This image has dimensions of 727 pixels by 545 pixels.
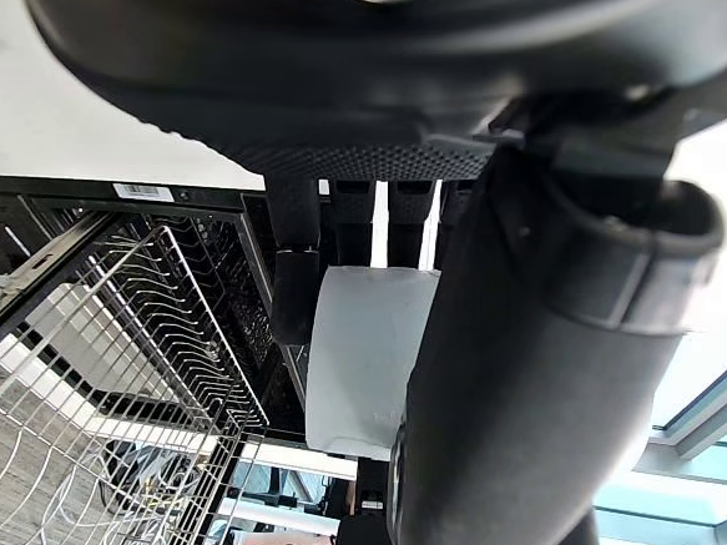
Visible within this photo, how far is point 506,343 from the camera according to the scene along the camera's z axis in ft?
0.15

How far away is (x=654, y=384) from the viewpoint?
0.150ft

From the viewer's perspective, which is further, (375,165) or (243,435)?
(243,435)

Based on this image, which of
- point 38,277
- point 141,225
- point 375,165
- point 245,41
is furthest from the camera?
point 141,225

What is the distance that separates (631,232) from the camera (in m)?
0.04

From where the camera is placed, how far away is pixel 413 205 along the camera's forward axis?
12.9 centimetres

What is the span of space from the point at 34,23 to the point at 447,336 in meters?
0.07

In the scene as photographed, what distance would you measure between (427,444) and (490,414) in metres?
0.01

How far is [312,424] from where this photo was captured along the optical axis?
0.11 m

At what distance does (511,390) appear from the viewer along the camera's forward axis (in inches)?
1.82

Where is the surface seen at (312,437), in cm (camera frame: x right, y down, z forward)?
(-1.6, 5.2, 11.5)

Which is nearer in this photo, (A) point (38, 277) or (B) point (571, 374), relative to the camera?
(B) point (571, 374)

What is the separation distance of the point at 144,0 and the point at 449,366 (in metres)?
0.06

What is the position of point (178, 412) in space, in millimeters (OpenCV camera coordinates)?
(-350, 266, 710)

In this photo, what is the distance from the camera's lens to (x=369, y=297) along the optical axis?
12.4cm

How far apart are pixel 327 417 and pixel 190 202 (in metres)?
0.34

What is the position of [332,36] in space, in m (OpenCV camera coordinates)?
(-0.003, -0.025, 0.041)

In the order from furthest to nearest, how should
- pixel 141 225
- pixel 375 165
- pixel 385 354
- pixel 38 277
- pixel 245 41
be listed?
pixel 141 225 > pixel 38 277 > pixel 385 354 > pixel 375 165 > pixel 245 41

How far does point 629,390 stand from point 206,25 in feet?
0.21

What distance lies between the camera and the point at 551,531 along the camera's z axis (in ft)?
0.19

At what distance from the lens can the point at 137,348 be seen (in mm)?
577

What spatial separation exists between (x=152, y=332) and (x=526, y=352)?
608 millimetres

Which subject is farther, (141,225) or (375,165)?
(141,225)
